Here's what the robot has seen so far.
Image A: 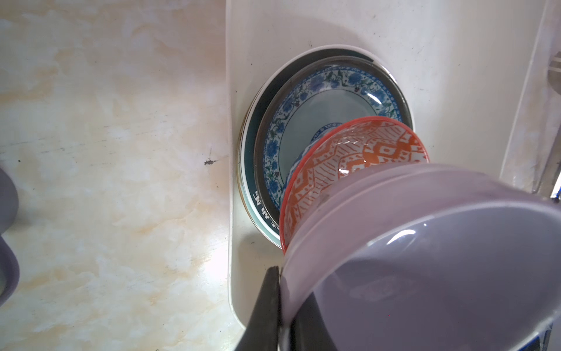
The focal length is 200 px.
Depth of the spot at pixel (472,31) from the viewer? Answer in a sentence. Measured from the camera, the spot at pixel (472,31) is 23.8 cm away.
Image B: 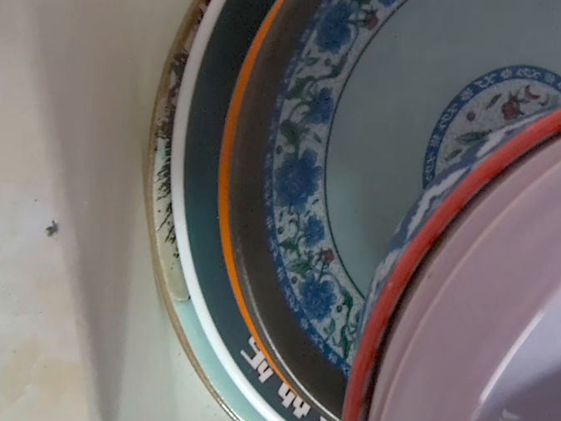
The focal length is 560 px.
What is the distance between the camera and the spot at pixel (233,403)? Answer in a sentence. The spot at pixel (233,403) is at a depth of 15.3 cm.
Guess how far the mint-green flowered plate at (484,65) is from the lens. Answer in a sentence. By my estimate, the mint-green flowered plate at (484,65) is 13.8 cm from the camera.
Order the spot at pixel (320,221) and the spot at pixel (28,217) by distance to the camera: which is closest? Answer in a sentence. Of the spot at pixel (320,221) and the spot at pixel (28,217), nearest the camera position is the spot at pixel (320,221).
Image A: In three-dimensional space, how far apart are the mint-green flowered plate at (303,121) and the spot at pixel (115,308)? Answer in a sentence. Measured in 3D, the distance from the mint-green flowered plate at (303,121) to the spot at pixel (115,308) is 25.3 cm.
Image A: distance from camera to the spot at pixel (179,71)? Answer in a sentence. From the lens, the spot at pixel (179,71) is about 17.0 cm away.
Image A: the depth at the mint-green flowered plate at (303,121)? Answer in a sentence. The range from the camera to the mint-green flowered plate at (303,121) is 17.0 cm.
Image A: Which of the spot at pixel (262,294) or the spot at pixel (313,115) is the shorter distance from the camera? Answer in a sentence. Comparing the spot at pixel (262,294) and the spot at pixel (313,115), the smaller distance from the camera belongs to the spot at pixel (262,294).
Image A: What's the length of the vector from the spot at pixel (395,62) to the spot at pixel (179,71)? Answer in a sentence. In the real scene, the spot at pixel (395,62) and the spot at pixel (179,71) are separated by 22.3 cm, point to point.
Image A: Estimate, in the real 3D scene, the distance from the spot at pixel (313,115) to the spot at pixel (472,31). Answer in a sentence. The Euclidean distance from the spot at pixel (313,115) to the spot at pixel (472,31) measures 24.3 cm.
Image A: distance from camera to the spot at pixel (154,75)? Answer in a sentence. The scene depth at the spot at pixel (154,75) is 16.6 cm.
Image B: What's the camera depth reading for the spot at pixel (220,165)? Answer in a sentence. The camera sees the spot at pixel (220,165) at a depth of 13.9 cm.
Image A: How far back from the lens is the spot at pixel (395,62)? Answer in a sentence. The spot at pixel (395,62) lies at roughly 21.8 cm from the camera.
